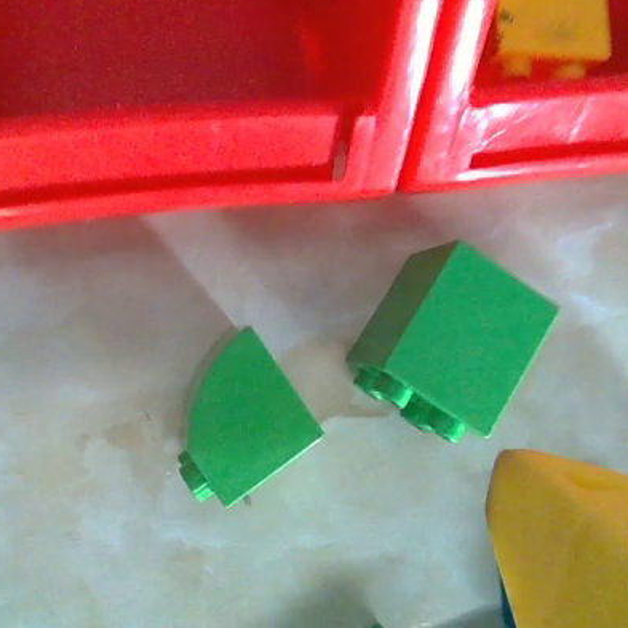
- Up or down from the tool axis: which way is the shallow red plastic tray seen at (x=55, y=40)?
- It's up in the gripper's frame.
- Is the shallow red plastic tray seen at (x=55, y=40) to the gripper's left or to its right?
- The answer is left.
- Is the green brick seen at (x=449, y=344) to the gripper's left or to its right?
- The answer is right.
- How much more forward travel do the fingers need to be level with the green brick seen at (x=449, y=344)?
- I'd say 6 centimetres.
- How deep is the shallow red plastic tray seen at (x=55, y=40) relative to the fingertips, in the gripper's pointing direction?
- Approx. 12 centimetres.
